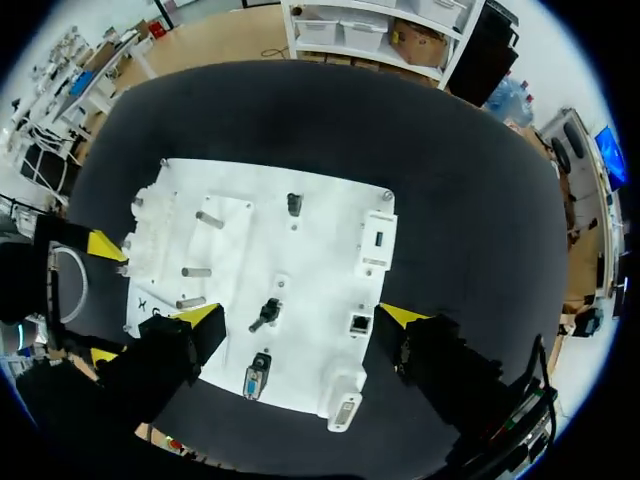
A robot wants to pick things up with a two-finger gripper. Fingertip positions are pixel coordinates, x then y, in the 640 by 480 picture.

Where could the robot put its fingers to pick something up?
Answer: [[242, 365], [281, 375]]

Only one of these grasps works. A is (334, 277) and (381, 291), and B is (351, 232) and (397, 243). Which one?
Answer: B

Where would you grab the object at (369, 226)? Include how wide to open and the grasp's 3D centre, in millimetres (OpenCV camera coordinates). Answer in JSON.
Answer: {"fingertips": [[347, 236], [399, 248]], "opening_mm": 51, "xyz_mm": [60, 8, 187]}

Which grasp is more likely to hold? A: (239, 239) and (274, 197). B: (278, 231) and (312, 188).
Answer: B

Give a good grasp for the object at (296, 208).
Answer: [[281, 205], [313, 215]]

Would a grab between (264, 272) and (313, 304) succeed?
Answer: No

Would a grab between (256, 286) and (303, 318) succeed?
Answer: Yes

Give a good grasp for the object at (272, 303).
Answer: [[256, 302], [289, 323]]

